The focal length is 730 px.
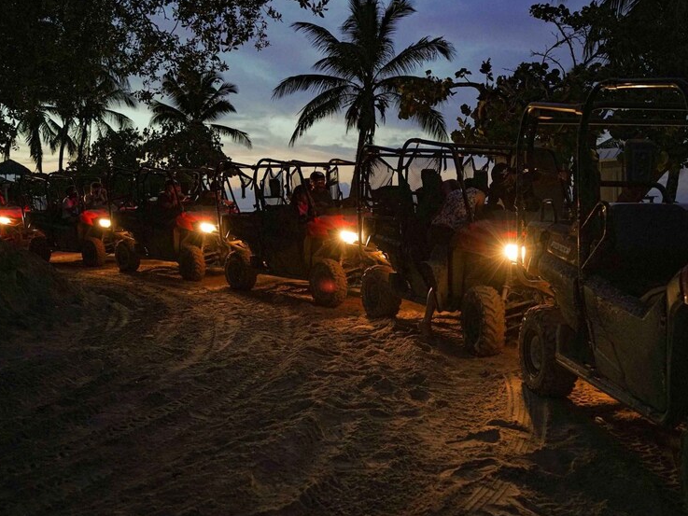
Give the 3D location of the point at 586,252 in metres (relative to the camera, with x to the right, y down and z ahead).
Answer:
(1.53, -0.04, 4.63)

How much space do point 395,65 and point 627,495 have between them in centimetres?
2545

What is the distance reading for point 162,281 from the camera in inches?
528

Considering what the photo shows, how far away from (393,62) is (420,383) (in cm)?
2323

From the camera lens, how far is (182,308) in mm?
10327

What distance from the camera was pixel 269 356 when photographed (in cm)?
726

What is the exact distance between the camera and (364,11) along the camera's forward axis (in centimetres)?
2750

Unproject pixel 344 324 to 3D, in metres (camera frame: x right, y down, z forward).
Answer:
(0.00, 0.81, 9.01)

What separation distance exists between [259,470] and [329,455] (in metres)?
0.48

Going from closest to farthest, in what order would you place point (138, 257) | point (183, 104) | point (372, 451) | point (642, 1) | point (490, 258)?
point (372, 451)
point (490, 258)
point (138, 257)
point (642, 1)
point (183, 104)

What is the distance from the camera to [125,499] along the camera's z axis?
3745mm

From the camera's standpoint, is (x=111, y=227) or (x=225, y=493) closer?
(x=225, y=493)

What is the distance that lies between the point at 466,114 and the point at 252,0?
507cm

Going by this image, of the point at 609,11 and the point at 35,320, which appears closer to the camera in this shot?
the point at 35,320

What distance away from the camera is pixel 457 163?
7.79 meters

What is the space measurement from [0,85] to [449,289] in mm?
5695

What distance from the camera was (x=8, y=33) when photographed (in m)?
8.06

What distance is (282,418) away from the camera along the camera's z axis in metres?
5.16

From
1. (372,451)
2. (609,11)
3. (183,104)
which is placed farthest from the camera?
(183,104)

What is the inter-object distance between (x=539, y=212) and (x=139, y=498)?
4527 millimetres

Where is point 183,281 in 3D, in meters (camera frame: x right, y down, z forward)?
(-2.94, 0.43, 13.41)

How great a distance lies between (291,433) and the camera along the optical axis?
4.79m

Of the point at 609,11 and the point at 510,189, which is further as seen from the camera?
the point at 609,11
